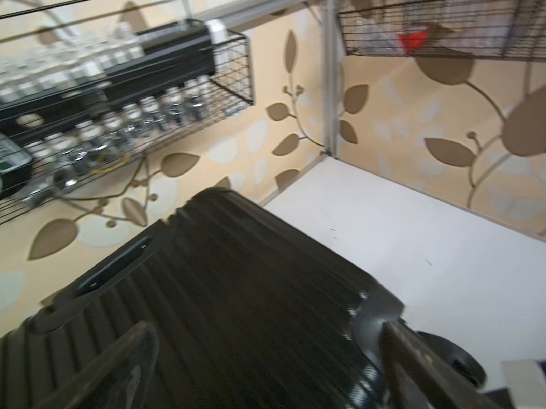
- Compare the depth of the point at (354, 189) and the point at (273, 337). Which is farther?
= point at (354, 189)
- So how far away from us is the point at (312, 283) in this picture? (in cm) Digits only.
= 24.1
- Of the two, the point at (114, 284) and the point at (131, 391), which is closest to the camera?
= point at (131, 391)
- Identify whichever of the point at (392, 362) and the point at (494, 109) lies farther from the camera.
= point at (494, 109)
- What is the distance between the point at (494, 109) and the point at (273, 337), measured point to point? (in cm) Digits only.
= 57.9
